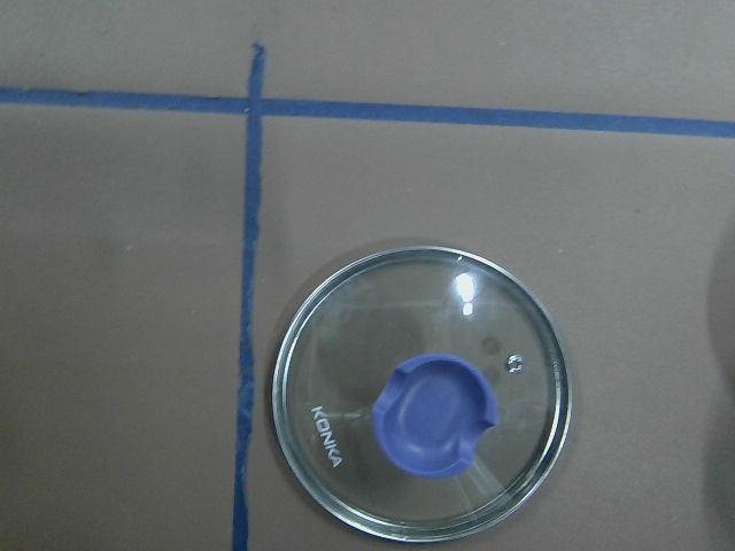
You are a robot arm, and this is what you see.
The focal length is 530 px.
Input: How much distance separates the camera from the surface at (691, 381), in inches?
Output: about 13 inches
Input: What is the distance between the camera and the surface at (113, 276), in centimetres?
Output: about 31 centimetres
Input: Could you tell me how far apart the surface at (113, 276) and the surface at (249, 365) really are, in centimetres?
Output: about 9 centimetres
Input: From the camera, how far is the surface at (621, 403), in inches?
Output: about 13 inches
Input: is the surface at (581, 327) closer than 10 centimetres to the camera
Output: no
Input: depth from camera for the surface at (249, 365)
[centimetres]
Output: about 31 centimetres
